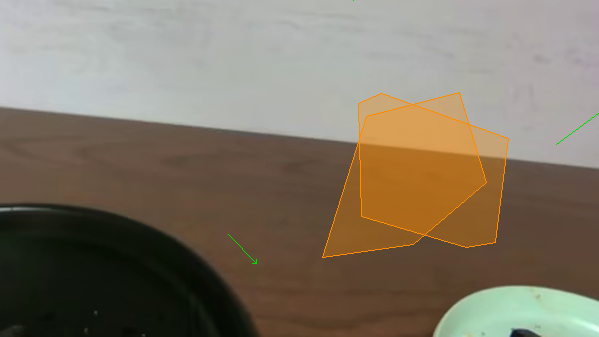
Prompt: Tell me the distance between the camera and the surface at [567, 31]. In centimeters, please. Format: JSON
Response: {"value_cm": 56.6}

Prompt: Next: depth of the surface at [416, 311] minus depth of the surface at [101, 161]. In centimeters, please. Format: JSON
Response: {"value_cm": -14.5}

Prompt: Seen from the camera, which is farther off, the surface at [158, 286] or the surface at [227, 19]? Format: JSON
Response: {"value": "surface at [227, 19]"}

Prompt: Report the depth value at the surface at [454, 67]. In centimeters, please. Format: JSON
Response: {"value_cm": 58.3}

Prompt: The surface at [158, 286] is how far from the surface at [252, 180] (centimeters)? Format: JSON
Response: {"value_cm": 19.2}

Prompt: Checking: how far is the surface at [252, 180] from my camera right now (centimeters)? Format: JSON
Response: {"value_cm": 50.3}

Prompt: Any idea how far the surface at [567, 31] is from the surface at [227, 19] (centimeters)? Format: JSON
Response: {"value_cm": 38.6}

